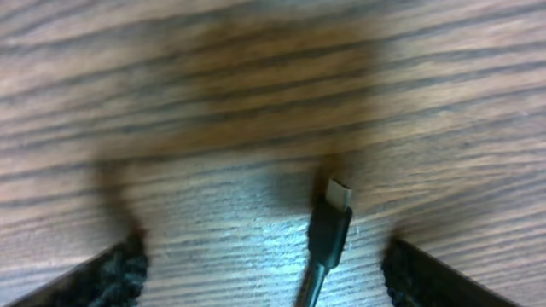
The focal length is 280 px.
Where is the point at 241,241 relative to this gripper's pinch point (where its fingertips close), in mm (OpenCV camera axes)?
(-10, -3, 3)

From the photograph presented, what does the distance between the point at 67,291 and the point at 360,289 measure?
0.09 meters

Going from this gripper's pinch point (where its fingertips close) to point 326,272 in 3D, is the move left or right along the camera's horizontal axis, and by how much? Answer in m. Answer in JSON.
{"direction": "right", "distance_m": 0.019}

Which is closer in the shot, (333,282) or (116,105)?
(116,105)

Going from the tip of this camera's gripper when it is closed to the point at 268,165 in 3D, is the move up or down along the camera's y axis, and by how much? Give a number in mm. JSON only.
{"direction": "up", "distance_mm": 31}

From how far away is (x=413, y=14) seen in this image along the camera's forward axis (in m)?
0.07

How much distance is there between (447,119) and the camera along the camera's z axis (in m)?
0.08

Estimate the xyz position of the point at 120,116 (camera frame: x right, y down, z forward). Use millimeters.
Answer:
(-45, -11, 82)

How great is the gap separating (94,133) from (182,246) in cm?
4.8

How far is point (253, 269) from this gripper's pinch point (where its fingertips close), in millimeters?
13

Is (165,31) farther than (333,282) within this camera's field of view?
No

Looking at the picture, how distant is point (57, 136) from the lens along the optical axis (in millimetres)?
84

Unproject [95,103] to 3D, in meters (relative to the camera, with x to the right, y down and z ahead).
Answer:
(-0.051, -0.014, 0.080)

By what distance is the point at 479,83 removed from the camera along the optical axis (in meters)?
0.08

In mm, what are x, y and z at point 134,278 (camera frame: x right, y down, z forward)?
(-43, 39, 86)

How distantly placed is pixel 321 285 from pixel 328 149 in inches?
1.99

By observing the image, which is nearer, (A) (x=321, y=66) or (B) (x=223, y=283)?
(A) (x=321, y=66)

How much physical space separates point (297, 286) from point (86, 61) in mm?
103

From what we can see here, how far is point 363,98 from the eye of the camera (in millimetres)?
79

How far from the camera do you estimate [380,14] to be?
0.233 feet

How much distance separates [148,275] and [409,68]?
0.11 m

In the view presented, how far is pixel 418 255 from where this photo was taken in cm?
8.0

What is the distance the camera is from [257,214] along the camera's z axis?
94mm

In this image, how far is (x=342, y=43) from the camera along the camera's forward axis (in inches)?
2.90
